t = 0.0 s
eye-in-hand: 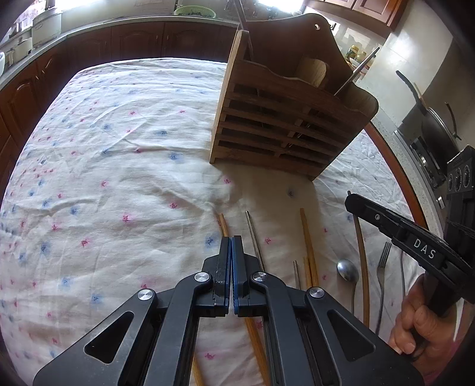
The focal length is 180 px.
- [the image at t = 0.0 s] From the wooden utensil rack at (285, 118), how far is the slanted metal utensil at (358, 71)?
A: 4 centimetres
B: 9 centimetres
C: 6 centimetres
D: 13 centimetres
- D
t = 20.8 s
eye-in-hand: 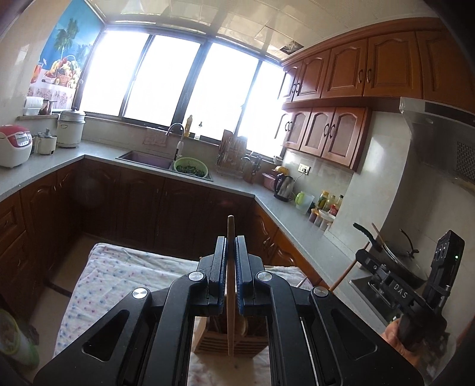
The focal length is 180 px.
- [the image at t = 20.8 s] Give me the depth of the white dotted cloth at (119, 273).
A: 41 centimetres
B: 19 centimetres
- A
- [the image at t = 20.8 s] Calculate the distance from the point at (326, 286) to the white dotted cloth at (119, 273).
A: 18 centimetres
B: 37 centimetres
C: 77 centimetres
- C
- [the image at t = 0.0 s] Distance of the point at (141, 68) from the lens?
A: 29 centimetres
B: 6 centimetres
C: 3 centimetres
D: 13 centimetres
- A
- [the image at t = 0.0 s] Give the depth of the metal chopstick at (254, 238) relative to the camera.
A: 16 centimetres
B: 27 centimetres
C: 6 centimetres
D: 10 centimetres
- A
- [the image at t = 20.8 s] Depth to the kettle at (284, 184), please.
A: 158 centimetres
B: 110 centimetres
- A
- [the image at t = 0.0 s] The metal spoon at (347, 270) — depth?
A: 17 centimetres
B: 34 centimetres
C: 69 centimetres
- A
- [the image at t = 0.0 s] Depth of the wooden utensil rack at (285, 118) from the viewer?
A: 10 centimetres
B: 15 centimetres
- B
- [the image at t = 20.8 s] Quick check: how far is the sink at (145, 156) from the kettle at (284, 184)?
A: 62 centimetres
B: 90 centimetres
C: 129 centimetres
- C
